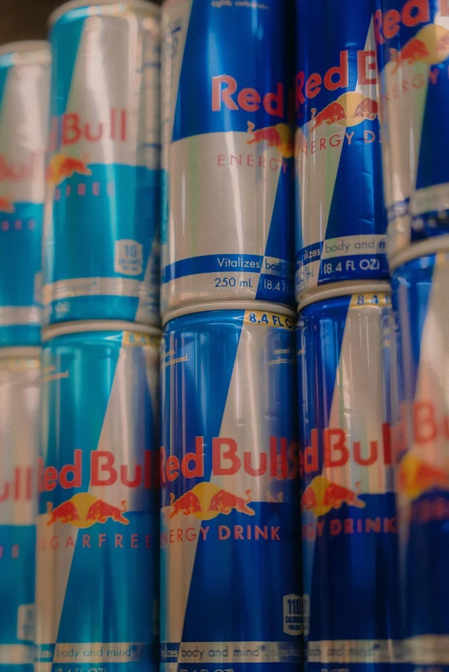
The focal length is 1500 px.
Between the can lid @ (231, 306) and the spot at pixel (394, 211), the distance is 8 cm.
The camera sees the can lid @ (231, 306) at a depth of 59 cm.
The distance from the camera to the spot at pixel (81, 493) is 61 cm.
